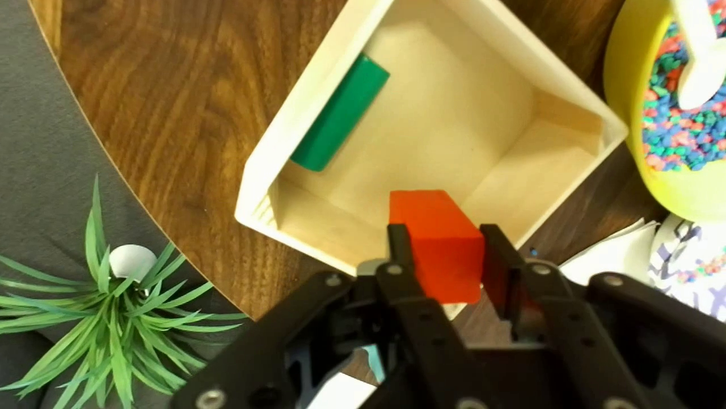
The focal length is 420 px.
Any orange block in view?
Yes.

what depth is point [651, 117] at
That's 22.4cm.

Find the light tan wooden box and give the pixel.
[305, 102]

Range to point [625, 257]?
I'd estimate 31.1cm.

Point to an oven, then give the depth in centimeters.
This photo doesn't show any oven.

